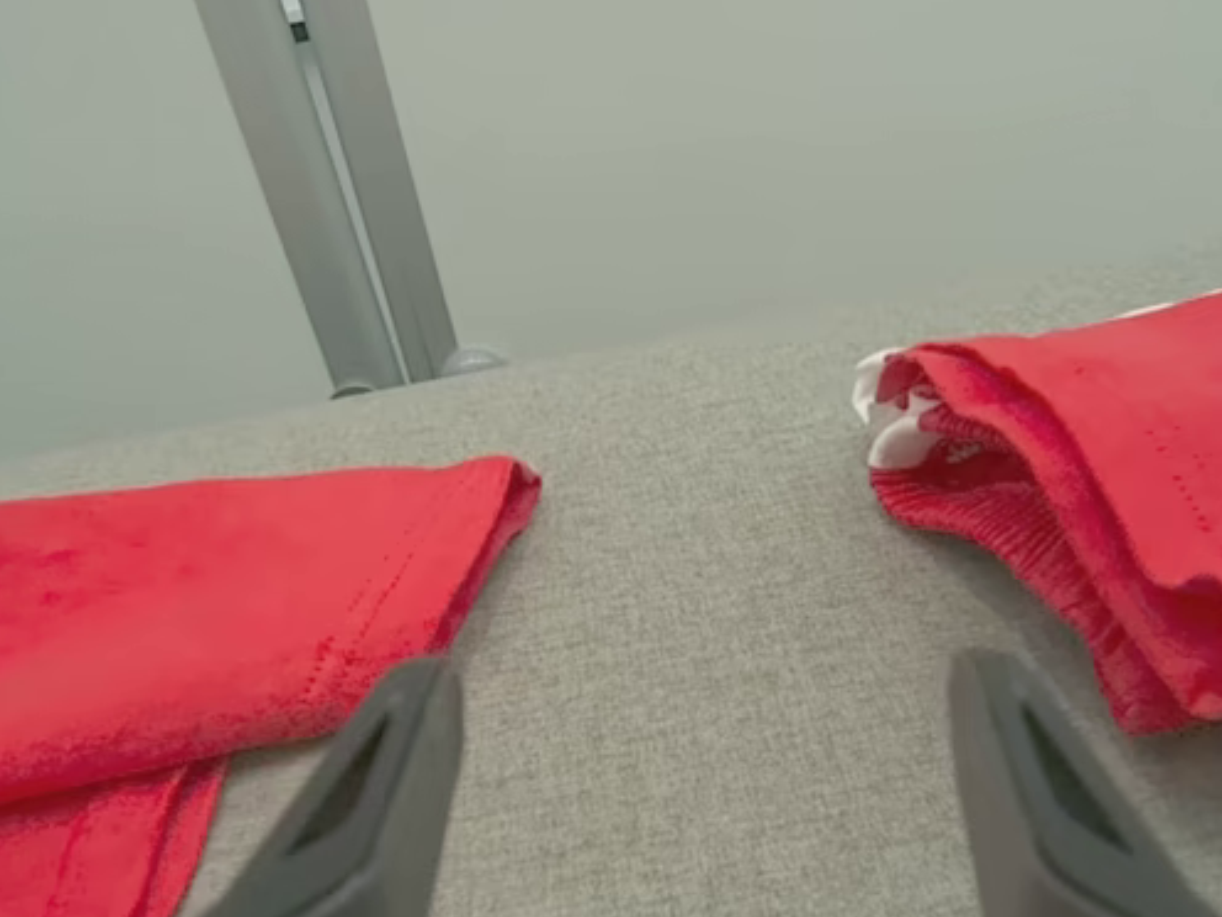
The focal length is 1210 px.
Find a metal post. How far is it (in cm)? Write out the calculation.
Pixel: (272, 57)
Endpoints: (218, 59), (370, 17)
Size in pixels = sqrt((370 - 218)**2 + (59 - 17)**2) = 158 px
Real size ~ 7.5 cm
Distance = focal length * real size / size in pixels = 1210 * 7.5 / 158 = 57.4 cm
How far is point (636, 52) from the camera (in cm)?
59.1
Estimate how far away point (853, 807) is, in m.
0.200
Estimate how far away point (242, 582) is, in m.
0.247
